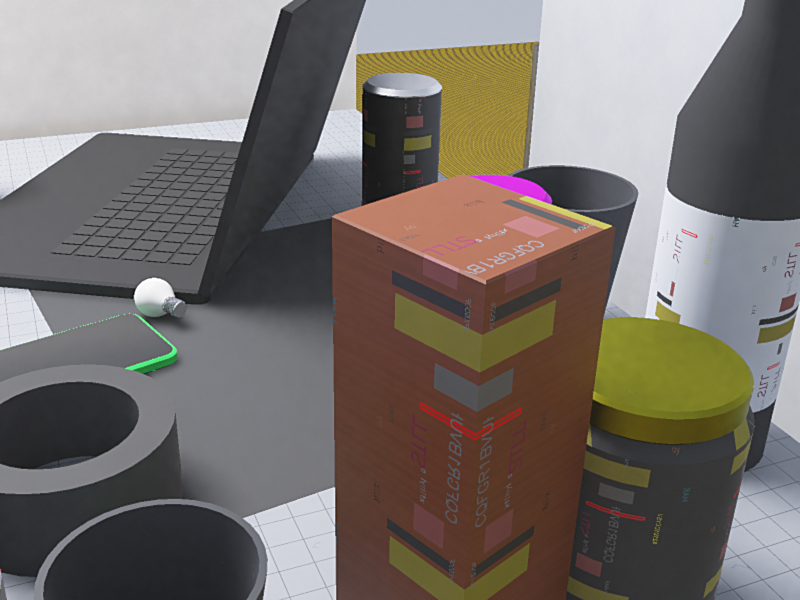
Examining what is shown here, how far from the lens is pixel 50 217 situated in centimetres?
79.8

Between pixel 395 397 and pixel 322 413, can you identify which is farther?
pixel 322 413

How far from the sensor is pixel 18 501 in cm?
42.2

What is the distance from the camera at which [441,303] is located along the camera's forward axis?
0.985 feet

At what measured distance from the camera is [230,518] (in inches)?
14.34

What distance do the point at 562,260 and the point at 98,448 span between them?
319 mm

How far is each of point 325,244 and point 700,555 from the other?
1.540 feet

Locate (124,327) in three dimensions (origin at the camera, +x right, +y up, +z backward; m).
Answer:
(-0.184, -0.018, -0.639)

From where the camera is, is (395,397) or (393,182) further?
(393,182)

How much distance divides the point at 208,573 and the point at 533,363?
0.525 ft

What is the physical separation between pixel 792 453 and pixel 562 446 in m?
0.25

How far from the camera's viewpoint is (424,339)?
0.31m

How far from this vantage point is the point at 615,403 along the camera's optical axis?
0.36m

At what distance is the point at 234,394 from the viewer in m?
0.58

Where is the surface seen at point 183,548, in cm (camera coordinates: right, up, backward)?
(-8.5, -9.8, -37.7)

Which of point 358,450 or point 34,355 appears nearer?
point 358,450

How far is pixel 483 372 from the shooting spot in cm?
29.8

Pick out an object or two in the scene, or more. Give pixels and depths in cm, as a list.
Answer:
- can [399, 134]: 77.8 cm
